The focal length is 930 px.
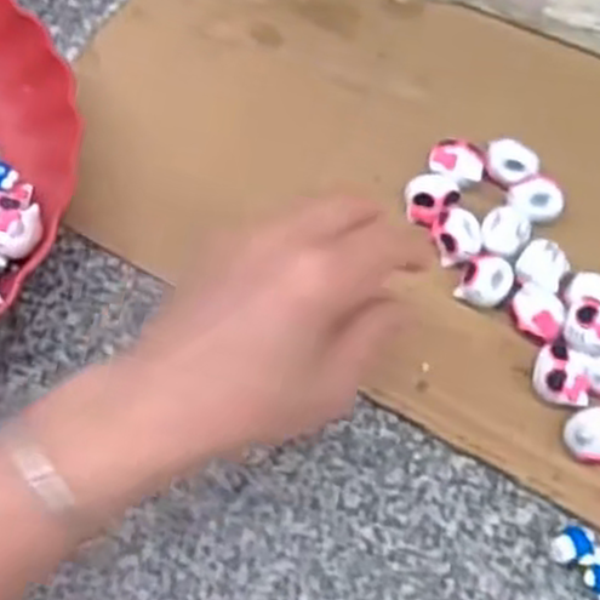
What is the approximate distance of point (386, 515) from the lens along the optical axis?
1.381ft

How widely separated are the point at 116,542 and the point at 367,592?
0.106 metres

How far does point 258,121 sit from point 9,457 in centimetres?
25.4

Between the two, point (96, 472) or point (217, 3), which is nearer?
point (96, 472)

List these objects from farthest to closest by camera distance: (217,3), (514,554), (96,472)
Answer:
(217,3)
(514,554)
(96,472)

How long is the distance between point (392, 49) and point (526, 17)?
77 mm

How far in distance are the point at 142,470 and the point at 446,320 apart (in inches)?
7.19

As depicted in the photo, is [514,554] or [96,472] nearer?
[96,472]

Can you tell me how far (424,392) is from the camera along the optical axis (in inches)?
17.34

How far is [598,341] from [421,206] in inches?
3.90

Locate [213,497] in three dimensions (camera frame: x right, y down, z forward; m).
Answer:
(-0.038, 0.084, 0.414)

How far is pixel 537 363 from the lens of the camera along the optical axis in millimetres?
438

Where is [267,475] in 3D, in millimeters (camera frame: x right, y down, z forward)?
(-15, 75, 420)

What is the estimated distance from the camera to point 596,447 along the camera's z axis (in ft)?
1.389

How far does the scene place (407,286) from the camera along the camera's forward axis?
457mm

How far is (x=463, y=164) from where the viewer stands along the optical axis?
47.5cm

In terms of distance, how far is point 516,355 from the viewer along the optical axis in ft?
1.466

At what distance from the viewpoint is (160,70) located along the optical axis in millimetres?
497

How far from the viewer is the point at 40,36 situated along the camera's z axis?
44.3 cm

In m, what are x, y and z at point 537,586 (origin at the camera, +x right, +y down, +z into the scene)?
(0.096, 0.116, 0.418)

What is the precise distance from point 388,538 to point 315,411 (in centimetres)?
9.9

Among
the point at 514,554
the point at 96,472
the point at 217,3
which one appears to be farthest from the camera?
the point at 217,3

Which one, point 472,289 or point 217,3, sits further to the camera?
point 217,3
